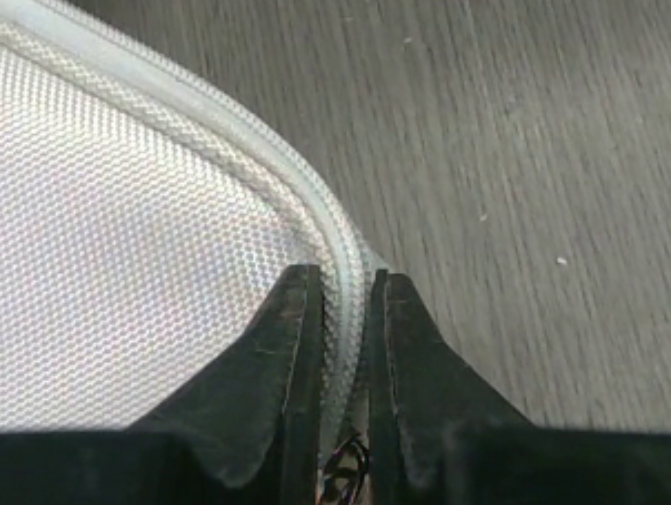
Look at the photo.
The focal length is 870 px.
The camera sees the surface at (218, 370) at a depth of 3.9 inches.
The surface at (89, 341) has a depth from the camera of 6.1 inches.
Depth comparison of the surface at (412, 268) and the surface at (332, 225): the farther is the surface at (412, 268).
